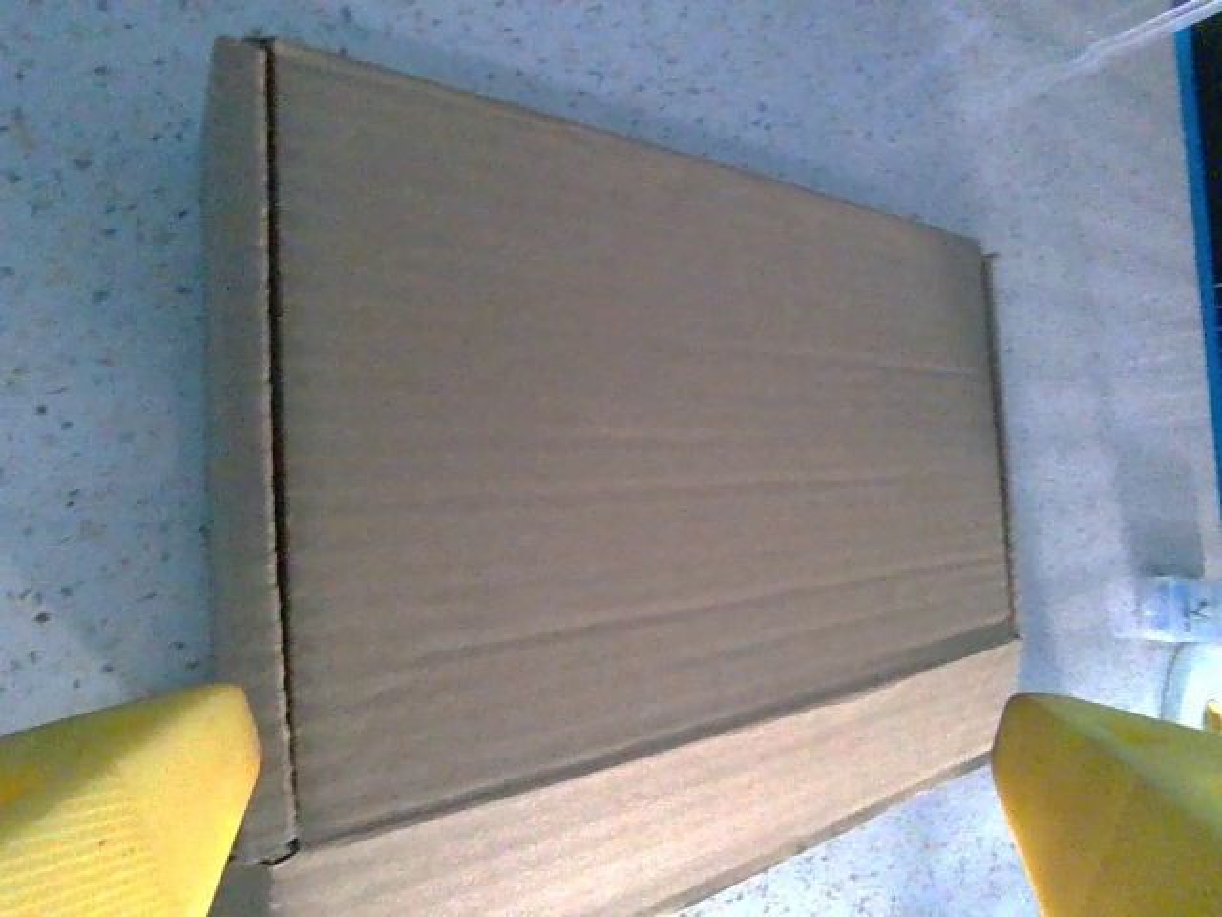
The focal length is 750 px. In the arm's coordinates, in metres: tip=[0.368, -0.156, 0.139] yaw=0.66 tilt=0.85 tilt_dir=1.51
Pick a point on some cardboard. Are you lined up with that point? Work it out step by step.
Cardboard: pixel (608, 530)
Where the gripper would land, going straight down: (406, 659)
Gap right in the image ≈ 0.049 m
Gap up in the image ≈ 0.028 m
Image right, in the arm's axes = (cos(yaw), sin(yaw)) = (cos(0.66), sin(0.66)) = (0.790, 0.613)
Image up, in the arm's axes = (-sin(yaw), cos(yaw)) = (-0.613, 0.790)
Move = gap right · image right + gap up · image up = 0.049 · (0.790, 0.613) + 0.028 · (-0.613, 0.790) = (0.022, 0.052) m
Goal = tip + move = (0.368, -0.156) + (0.022, 0.052) = (0.390, -0.104) m
Length of the move = √(0.022² + 0.052²) = 0.056 m
Lined up (within 0.02 m)? 0.056 ≥ 0.02, so no
